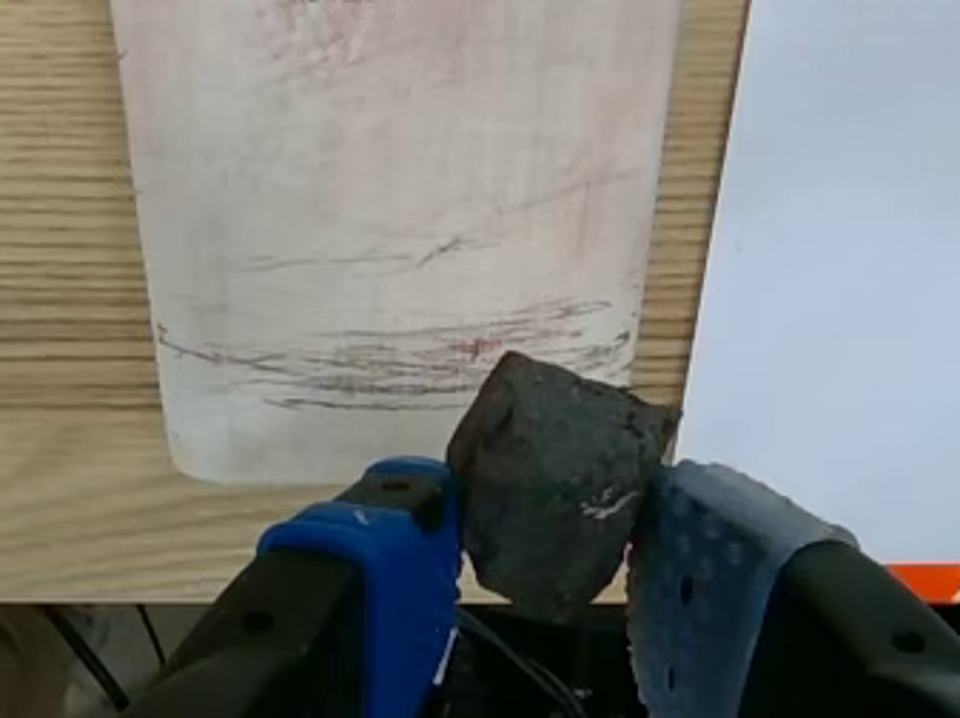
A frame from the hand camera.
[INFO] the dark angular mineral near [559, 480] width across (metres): 0.023
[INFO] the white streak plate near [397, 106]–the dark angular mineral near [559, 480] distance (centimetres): 4.5
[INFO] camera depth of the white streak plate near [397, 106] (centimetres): 12.5
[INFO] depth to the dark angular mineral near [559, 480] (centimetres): 12.4
